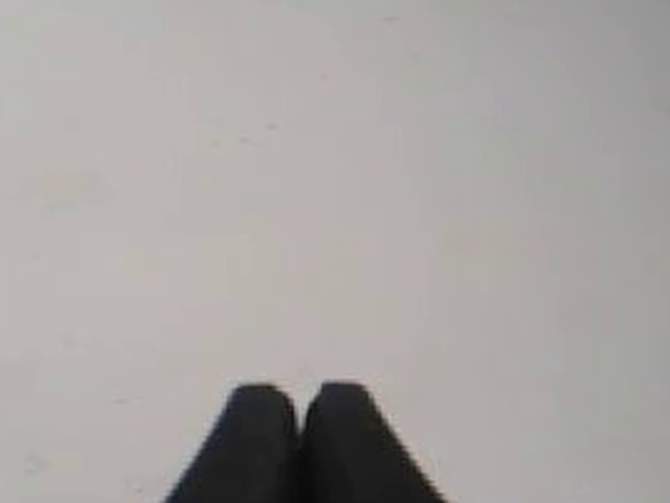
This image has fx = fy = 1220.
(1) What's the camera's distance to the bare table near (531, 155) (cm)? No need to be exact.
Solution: Somewhere near 48 cm.
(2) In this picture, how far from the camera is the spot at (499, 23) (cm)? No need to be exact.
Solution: The spot at (499, 23) sits about 57 cm away.
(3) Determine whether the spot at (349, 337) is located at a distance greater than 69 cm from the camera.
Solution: No
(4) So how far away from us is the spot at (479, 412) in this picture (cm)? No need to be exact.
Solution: It's about 38 cm away.
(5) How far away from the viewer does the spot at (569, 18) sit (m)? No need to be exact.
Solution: Roughly 0.57 m.
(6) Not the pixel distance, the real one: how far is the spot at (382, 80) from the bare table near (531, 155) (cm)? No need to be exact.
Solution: Estimated: 8 cm.
